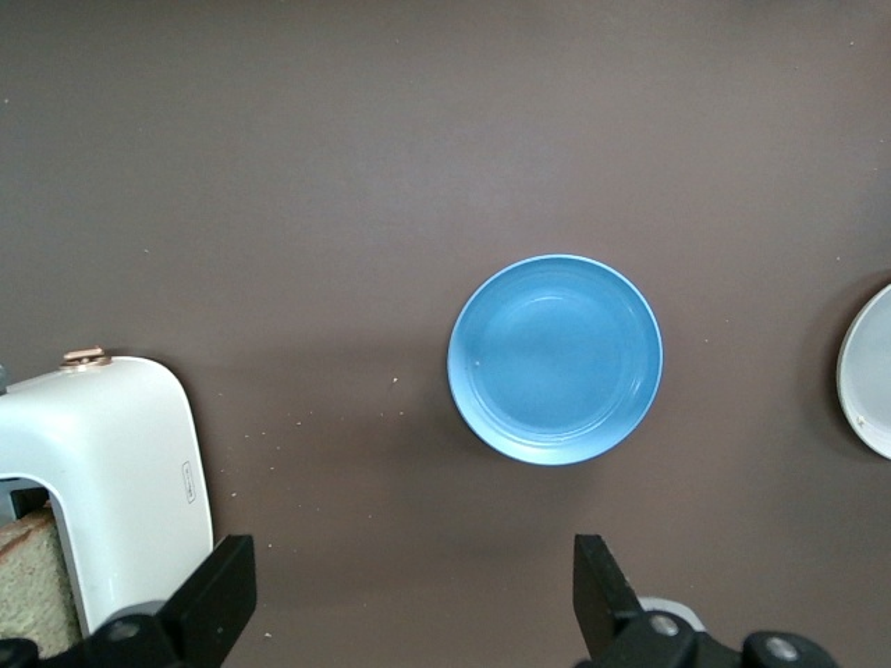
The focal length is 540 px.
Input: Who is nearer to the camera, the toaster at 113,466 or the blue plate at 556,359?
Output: the toaster
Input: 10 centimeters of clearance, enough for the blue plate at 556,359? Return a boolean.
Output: false
